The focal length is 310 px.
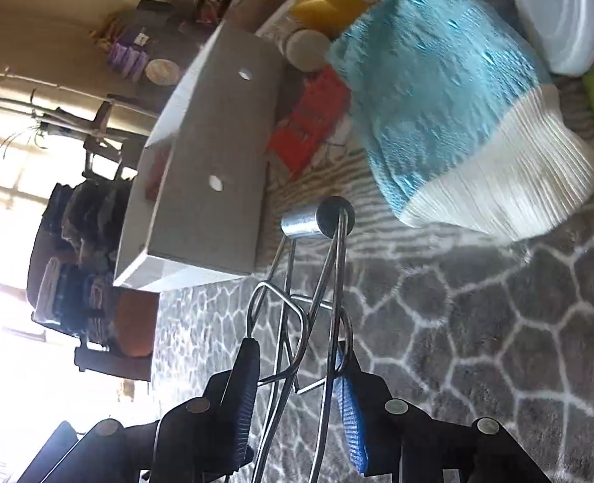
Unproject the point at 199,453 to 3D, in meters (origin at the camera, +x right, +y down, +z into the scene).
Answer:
(-0.023, 0.048, 0.057)

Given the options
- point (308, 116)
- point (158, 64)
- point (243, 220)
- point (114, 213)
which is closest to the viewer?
point (308, 116)

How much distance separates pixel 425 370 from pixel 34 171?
1.979 metres

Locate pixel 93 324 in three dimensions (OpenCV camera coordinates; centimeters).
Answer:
(-74.1, 29.0, 92.4)

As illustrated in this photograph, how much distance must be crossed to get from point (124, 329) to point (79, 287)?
25.5 cm

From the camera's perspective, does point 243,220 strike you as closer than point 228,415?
No

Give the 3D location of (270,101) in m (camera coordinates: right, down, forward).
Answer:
(-0.031, -0.172, 0.351)

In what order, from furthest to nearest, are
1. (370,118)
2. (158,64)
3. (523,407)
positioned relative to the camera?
(158,64) > (370,118) > (523,407)

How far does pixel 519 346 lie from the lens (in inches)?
3.97

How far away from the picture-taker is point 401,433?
6.4cm

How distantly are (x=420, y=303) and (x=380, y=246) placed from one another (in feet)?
0.150

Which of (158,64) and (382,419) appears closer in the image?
(382,419)

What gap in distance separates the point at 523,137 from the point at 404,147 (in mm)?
76

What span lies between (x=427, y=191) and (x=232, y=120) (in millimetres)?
241

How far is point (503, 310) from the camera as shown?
0.112 metres

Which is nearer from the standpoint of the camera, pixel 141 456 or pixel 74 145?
pixel 141 456

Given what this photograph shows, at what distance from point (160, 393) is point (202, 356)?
21.1cm

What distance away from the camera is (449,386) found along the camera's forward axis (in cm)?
12.1

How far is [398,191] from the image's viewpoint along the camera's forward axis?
0.514ft

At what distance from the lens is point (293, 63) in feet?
0.937

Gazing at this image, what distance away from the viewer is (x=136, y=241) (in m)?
0.573

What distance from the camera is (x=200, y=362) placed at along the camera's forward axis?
0.345 metres

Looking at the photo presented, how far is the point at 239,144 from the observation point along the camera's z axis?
0.312 metres
